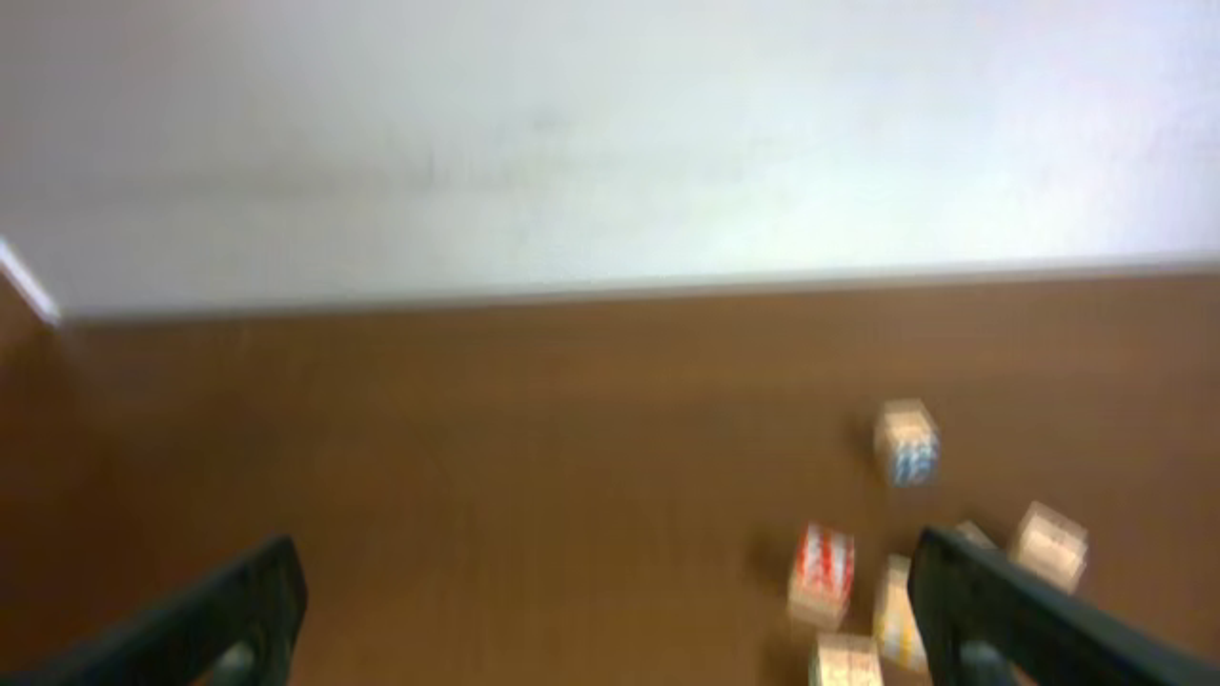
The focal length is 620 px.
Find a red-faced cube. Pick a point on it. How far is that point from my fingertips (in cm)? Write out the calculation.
Where the fingertips would meet: pixel (606, 563), depth ≈ 9.5 cm
Red-faced cube: pixel (824, 570), depth ≈ 36.0 cm
Forward = object depth - fingertip depth = 36.0 - 9.5 = 26.5 cm
Right of the fingertips ≈ 12.5 cm
Down from the fingertips ≈ 9.9 cm
Straight-line distance = sqrt(forward^2 + right^2 + down^2) = sqrt(26.5^2 + 12.5^2 + 9.9^2) = 30.9 cm
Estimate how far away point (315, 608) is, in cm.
38.1
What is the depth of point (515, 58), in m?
0.479
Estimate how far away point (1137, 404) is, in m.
0.494
